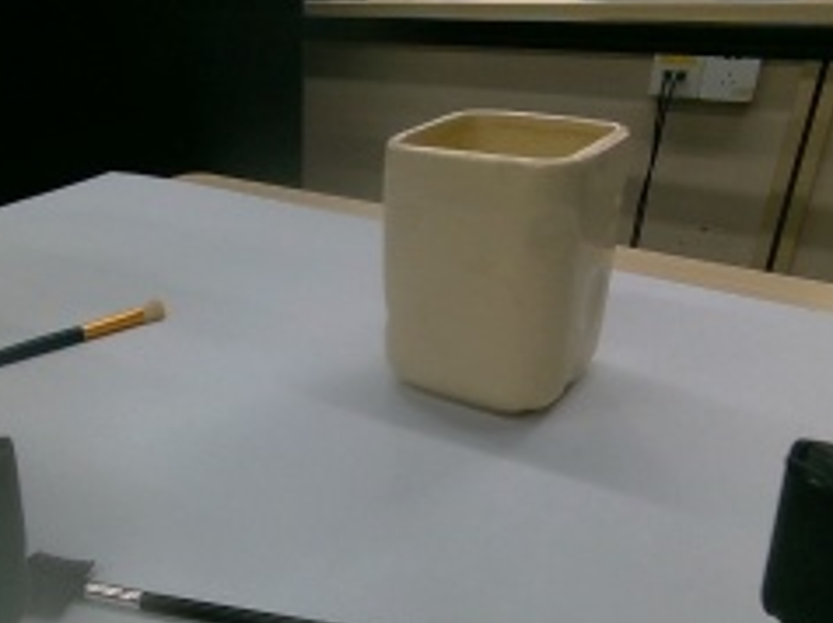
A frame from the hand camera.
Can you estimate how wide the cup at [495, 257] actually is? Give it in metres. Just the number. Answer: 0.100
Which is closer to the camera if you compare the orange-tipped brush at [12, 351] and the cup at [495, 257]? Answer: cup
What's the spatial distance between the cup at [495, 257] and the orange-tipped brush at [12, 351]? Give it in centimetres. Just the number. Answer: 25.5
